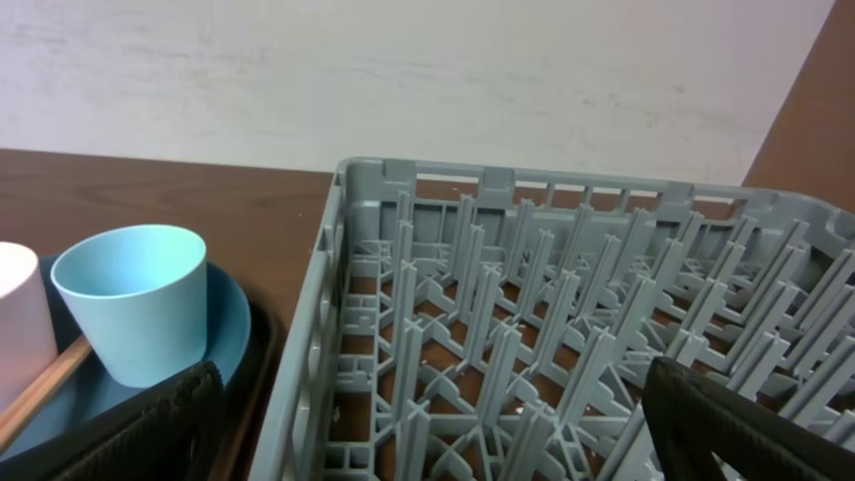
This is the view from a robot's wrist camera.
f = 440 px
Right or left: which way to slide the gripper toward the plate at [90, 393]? left
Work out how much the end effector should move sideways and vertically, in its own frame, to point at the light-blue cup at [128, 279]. left: 19.2 cm, then down: 6.9 cm
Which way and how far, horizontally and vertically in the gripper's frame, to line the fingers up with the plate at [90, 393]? left: 20.6 cm, then down: 12.5 cm
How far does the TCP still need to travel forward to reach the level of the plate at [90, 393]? 12.7 cm
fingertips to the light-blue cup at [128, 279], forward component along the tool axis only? 16.9 cm
